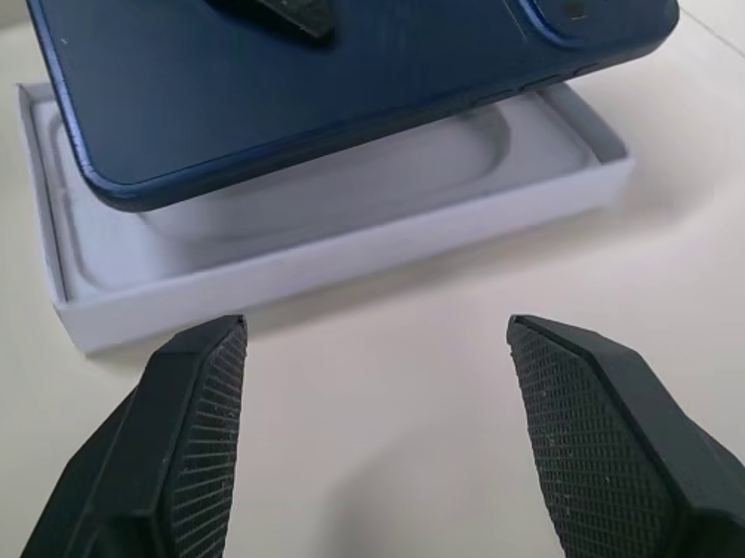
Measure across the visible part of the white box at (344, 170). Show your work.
True size ≈ 19.6 cm
Endpoints: (38, 222), (607, 127)
Size in the image = sqrt((607 - 38)^2 + (222 - 127)^2) = 577 px
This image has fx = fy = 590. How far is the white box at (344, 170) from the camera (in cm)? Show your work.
Depth = focal length * true size / size in the image = 590 * 19.6 / 577 = 20.0 cm
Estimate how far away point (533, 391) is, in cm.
9.4
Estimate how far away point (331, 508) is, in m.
0.139
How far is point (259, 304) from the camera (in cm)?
17.7
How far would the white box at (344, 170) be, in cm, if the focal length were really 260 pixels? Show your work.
Depth = focal length * true size / size in the image = 260 * 19.6 / 577 = 8.8 cm
